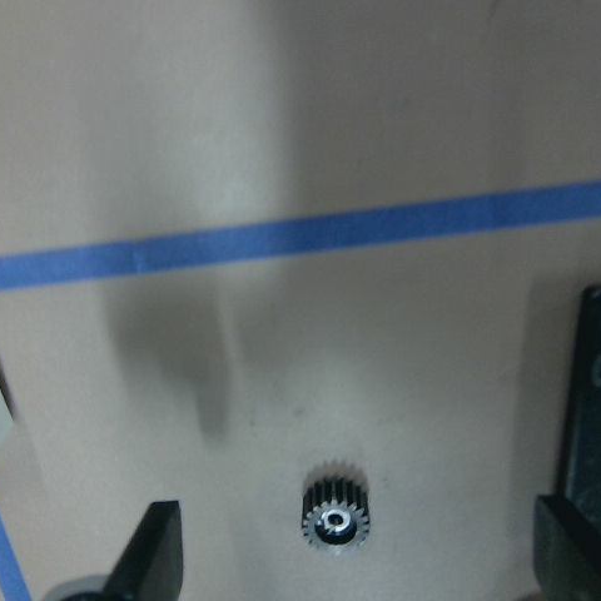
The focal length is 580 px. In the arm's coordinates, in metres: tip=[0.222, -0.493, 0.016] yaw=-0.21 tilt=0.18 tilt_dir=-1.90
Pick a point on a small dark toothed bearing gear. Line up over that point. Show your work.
Small dark toothed bearing gear: pixel (334, 503)
Going straight down, the gripper lands at: (350, 461)
Offset right in the image ≈ -0.005 m
Offset up in the image ≈ -0.010 m
Image right, in the arm's axes = (cos(yaw), sin(yaw)) = (cos(-0.21), sin(-0.21)) = (0.978, -0.208)
Image up, in the arm's axes = (-sin(yaw), cos(yaw)) = (0.208, 0.978)
Move = offset right · image right + offset up · image up = -0.005 · (0.978, -0.208) + (-0.010) · (0.208, 0.978) = (-0.007, -0.009) m
Goal = tip + move = (0.222, -0.493) + (-0.007, -0.009) = (0.215, -0.502) m
Distance to move = √((-0.007)² + (-0.009)²) = 0.011 m
Lined up to begin with (within 0.02 m)? 0.011 < 0.02, so yes
